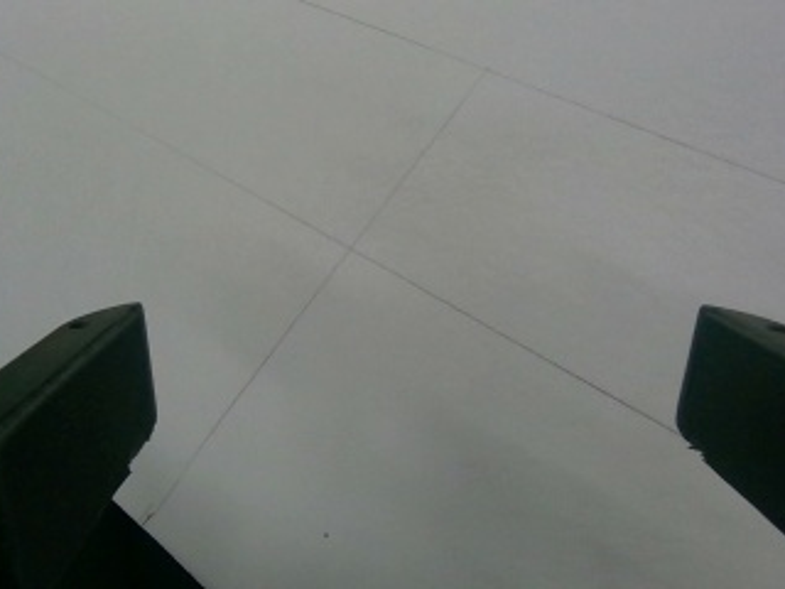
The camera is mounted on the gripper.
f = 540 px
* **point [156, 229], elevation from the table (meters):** 0.000
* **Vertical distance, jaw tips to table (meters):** 0.058
